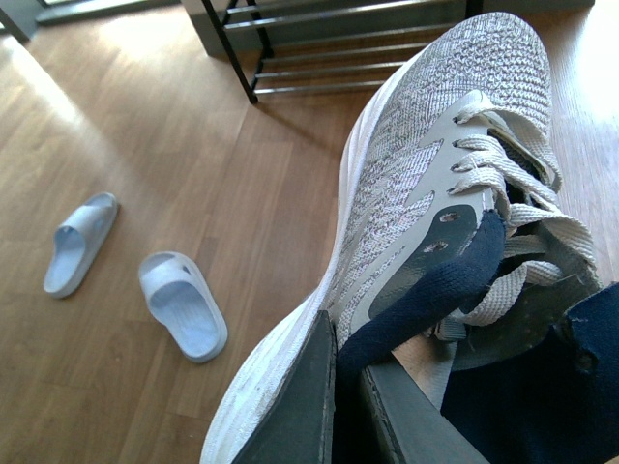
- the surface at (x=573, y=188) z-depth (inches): 24.8
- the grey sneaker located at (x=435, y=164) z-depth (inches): 4.9
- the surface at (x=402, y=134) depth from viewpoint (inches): 6.0
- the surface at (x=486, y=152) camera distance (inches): 4.6
